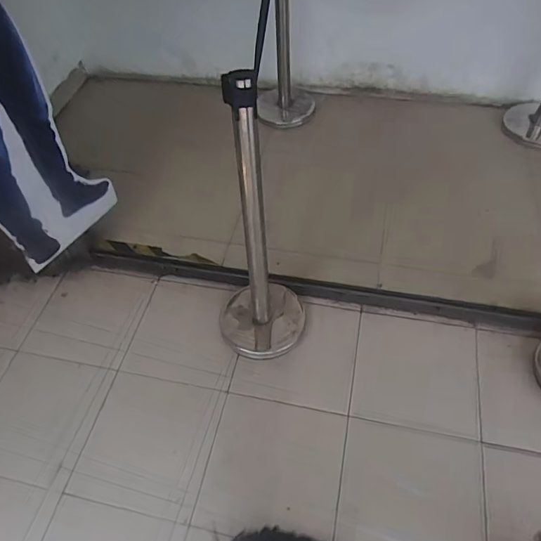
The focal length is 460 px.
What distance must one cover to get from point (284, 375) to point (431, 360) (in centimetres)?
50.6

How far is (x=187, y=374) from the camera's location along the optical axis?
1.536 meters

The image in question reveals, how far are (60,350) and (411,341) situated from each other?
1.239 m

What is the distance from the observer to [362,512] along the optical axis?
1306 mm

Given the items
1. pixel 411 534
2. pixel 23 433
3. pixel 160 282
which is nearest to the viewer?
pixel 411 534

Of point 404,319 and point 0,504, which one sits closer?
point 0,504

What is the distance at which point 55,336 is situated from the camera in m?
1.635

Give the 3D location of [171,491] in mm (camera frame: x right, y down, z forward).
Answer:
(-289, 647, 1333)

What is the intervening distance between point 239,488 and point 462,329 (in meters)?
0.921

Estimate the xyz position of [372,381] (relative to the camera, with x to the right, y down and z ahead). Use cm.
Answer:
(34.1, 37.1, 152.8)

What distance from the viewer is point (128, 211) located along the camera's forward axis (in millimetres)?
1776

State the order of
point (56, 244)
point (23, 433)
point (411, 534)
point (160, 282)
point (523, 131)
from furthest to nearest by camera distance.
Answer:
point (523, 131), point (160, 282), point (56, 244), point (23, 433), point (411, 534)

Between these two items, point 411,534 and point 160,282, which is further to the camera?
point 160,282

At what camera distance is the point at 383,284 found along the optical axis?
183.5 cm

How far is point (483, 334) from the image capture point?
159.4 cm

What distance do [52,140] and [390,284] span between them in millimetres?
1324

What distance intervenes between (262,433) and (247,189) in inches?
30.24

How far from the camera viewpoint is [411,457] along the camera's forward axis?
1.387 metres

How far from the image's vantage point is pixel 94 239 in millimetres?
1796

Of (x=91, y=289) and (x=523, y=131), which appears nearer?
(x=91, y=289)

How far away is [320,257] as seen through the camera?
69.15 inches

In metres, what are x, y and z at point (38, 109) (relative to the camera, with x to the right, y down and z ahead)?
(-0.684, -0.476, 1.344)

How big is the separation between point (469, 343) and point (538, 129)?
1219 mm
